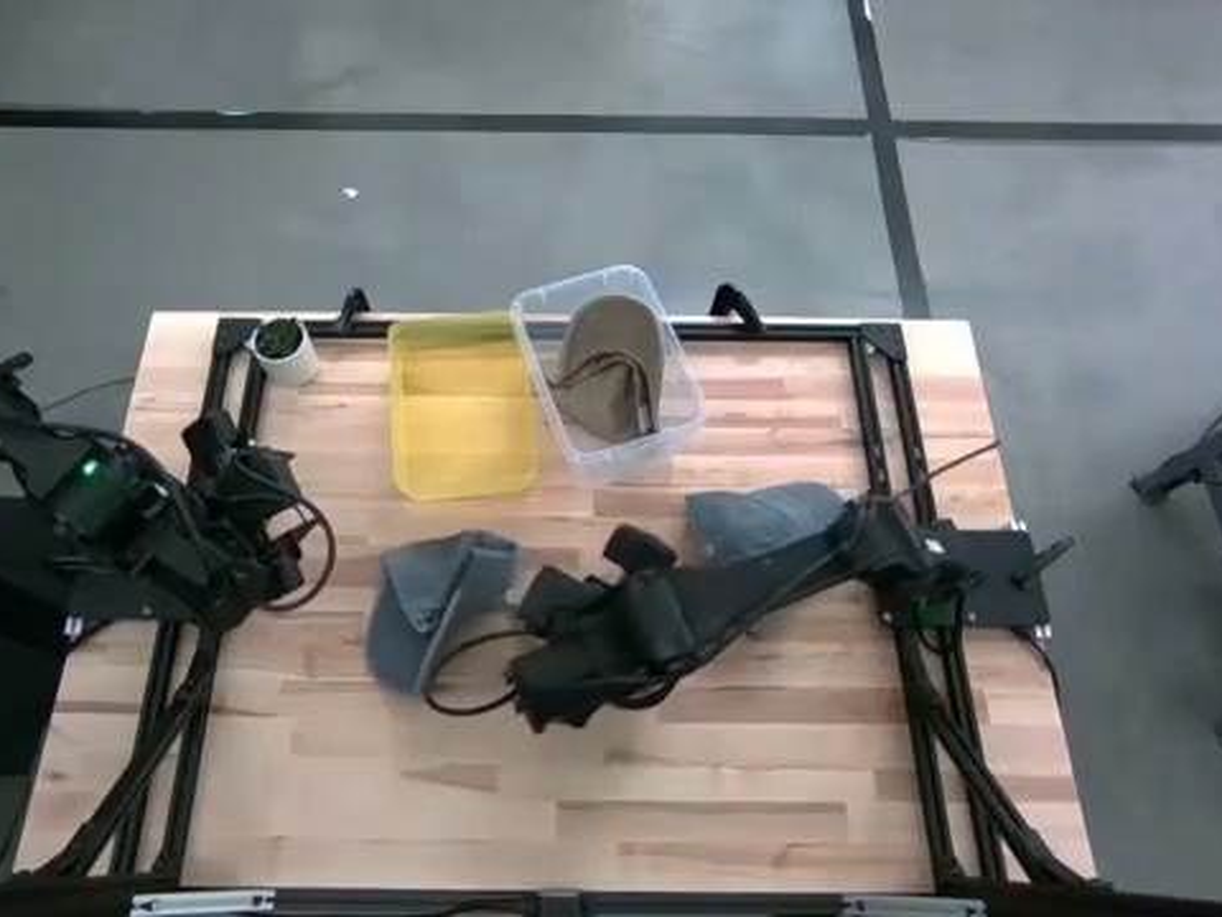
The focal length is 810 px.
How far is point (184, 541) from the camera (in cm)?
62.6
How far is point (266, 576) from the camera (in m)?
0.73
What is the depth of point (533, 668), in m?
0.62
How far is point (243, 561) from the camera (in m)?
0.62
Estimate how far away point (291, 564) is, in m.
0.73
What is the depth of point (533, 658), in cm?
62.9
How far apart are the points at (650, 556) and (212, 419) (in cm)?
41.7
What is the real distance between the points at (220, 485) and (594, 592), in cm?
33.6
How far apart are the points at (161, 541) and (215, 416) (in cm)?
15.3
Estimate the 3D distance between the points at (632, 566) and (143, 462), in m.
0.42
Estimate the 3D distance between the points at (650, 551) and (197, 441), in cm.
42.7
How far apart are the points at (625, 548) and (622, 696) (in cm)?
17.4
